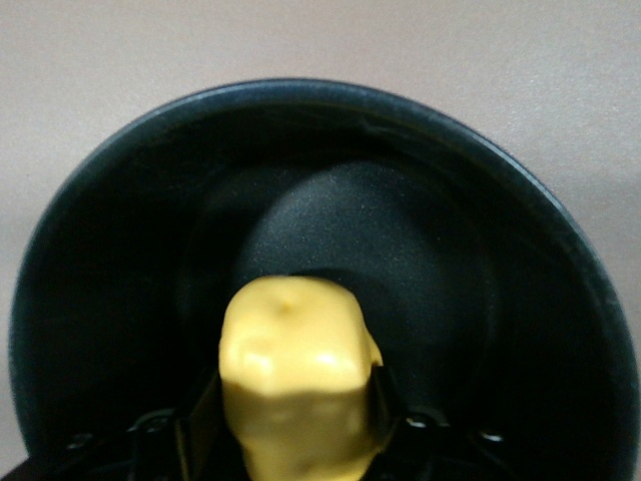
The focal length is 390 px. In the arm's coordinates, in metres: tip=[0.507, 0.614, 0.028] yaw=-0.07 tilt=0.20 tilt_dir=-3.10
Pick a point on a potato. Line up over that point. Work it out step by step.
Potato: at (294, 370)
Spot straight below the gripper: (297, 383)
Error right in the picture ≈ 0.006 m
Error up in the picture ≈ 0.018 m
Picture right, in the arm's axes = (cos(yaw), sin(yaw)) = (cos(-0.07), sin(-0.07)) = (0.998, -0.070)
Picture up, in the arm's axes = (-sin(yaw), cos(yaw)) = (0.070, 0.998)
Move = error right × picture right + error up × picture up = 0.006 × (0.998, -0.070) + 0.018 × (0.070, 0.998) = (0.007, 0.018) m
Goal = tip + move = (0.507, 0.614) + (0.007, 0.018) = (0.514, 0.632) m
Distance to move = √(0.007² + 0.018²) = 0.019 m
Lined up before moving (within 0.02 m)? 0.019 < 0.02, so yes
